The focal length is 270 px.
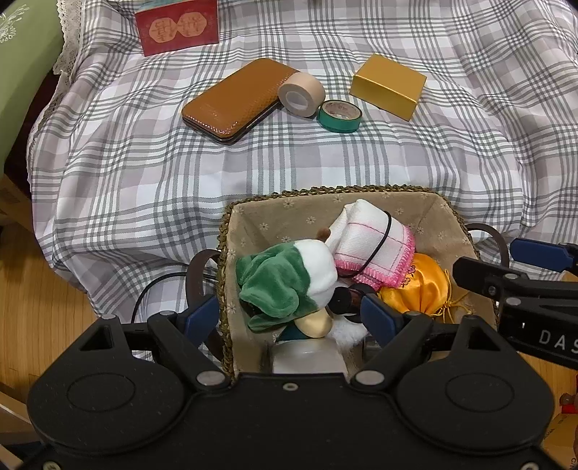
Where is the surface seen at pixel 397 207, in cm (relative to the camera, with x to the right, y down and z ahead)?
(10.8, -3.0, 26.3)

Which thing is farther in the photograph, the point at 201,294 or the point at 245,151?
the point at 245,151

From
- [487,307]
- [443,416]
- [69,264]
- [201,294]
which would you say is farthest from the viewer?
[69,264]

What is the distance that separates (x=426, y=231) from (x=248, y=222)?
0.622 feet

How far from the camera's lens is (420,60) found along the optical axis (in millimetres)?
366

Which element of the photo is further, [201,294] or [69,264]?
[69,264]

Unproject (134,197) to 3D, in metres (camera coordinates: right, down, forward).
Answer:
(-0.160, -0.039, 0.239)

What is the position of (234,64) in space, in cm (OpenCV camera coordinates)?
(-8.3, -24.6, 32.6)

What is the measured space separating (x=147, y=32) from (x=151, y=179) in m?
0.294

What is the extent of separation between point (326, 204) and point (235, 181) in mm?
86

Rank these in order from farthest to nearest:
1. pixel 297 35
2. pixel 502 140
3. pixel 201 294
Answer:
pixel 297 35, pixel 502 140, pixel 201 294

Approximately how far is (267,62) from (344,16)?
22.4 cm

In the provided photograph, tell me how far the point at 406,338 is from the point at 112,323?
10.5cm

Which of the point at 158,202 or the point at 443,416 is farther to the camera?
the point at 158,202

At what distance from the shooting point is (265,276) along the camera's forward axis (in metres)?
0.182

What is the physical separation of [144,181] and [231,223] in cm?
11.3

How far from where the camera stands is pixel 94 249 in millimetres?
231

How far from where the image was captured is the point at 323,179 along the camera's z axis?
10.02 inches

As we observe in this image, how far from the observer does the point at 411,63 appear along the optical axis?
0.362m

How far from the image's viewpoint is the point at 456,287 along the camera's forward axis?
234 mm

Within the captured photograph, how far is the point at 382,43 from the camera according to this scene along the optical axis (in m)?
0.378

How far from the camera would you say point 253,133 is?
272mm

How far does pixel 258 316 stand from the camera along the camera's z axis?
191 millimetres
